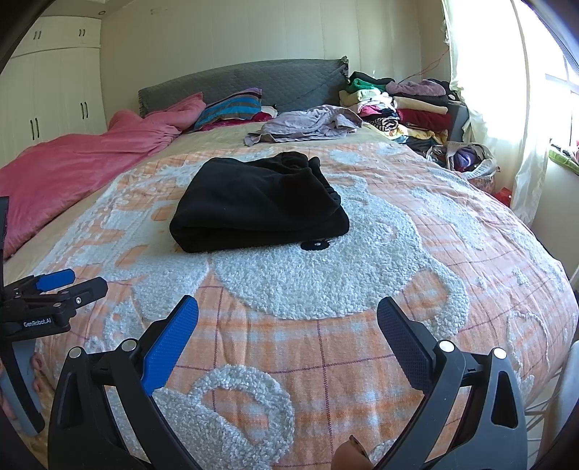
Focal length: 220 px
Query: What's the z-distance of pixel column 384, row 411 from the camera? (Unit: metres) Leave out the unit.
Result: 0.102
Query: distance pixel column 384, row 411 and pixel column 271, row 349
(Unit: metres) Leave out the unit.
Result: 0.095
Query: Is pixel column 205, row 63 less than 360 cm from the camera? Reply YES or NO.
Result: YES
